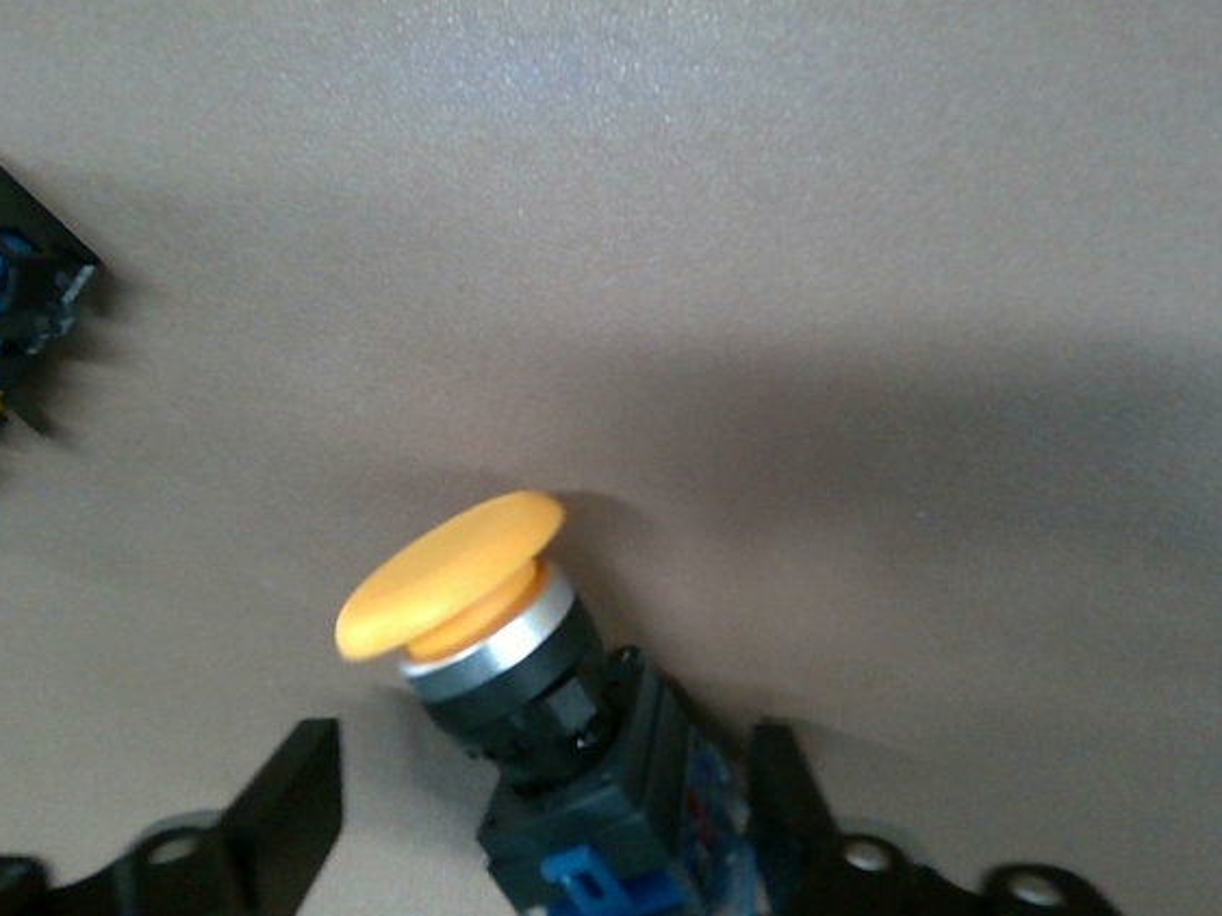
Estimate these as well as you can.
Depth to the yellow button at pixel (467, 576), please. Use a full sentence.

The camera sees the yellow button at pixel (467, 576) at a depth of 12 centimetres.

